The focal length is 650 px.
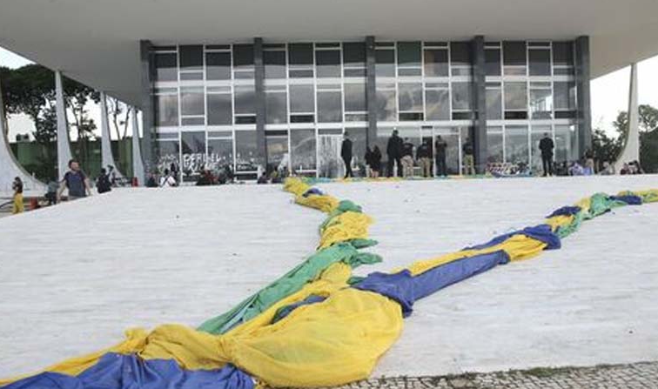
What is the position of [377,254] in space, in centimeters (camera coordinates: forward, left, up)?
(761, -57, -71)

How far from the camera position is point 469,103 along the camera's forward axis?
93.6 feet

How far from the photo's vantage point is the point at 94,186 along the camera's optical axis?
3451 centimetres

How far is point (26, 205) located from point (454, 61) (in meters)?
20.8

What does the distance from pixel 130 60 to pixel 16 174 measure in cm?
737

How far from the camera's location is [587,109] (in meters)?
27.9

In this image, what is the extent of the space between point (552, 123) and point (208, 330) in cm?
2675

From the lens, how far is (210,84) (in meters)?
27.8

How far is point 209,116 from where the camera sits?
2781 cm

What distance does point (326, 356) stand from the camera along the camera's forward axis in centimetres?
368

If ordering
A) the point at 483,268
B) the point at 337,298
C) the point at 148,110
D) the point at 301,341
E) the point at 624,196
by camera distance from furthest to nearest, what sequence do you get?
the point at 148,110 > the point at 624,196 > the point at 483,268 > the point at 337,298 > the point at 301,341

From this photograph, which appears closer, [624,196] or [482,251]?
[482,251]

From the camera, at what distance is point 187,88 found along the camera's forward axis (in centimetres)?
2785

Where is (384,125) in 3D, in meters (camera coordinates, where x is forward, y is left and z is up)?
(28.05, -2.39, 2.98)

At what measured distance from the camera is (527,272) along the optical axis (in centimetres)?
651

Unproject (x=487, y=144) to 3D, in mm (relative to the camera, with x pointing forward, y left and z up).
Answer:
(28183, -6925, 2200)

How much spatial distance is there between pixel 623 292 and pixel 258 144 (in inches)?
901

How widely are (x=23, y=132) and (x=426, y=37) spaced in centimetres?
4081

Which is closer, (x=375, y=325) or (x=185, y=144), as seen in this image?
(x=375, y=325)

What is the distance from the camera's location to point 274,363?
3.59m

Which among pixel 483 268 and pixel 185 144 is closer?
pixel 483 268

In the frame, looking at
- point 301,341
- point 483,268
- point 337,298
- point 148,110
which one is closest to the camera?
point 301,341

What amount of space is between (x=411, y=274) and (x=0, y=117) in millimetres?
27682
